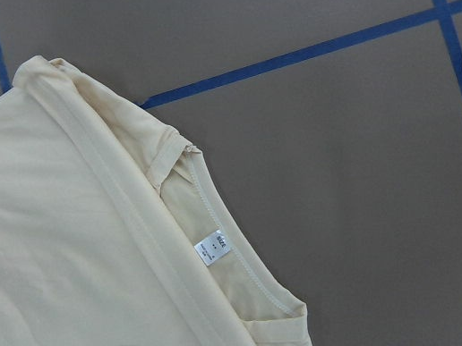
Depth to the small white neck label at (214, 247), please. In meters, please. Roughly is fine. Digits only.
0.35

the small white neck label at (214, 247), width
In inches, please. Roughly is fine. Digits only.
1

